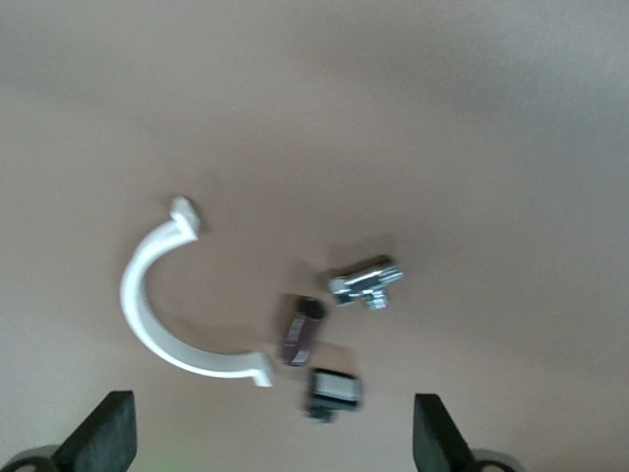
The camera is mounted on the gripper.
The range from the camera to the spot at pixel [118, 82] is 13in.
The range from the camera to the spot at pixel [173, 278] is 16in.
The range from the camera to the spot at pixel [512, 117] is 14in.
